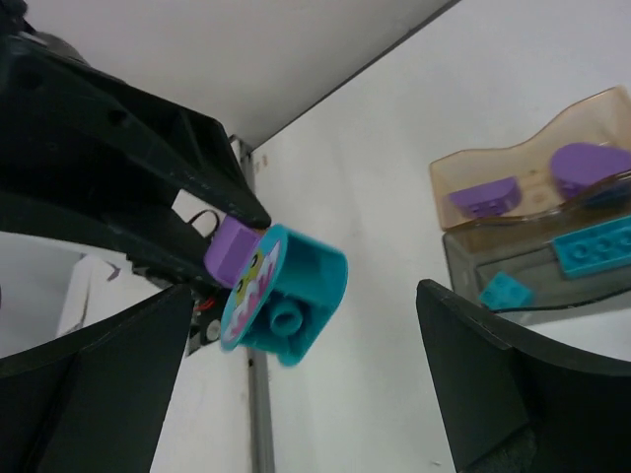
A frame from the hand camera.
In this shot, the vertical image direction of the small teal lego seen at (290, 288) with respect to the purple lego seen at (496, 197) is down.
On the horizontal axis of the image, the gripper is positioned relative to the purple lego seen at (496, 197) on the left.
In this photo, the way the small teal lego seen at (290, 288) must go, left or right, to reach the long teal lego seen at (596, 248) is right.
the small teal lego seen at (290, 288) is the destination; in depth from the camera, the purple lego seen at (496, 197) goes closer
the depth move for the small teal lego seen at (290, 288) to reach the long teal lego seen at (596, 248), relative to the camera, is farther
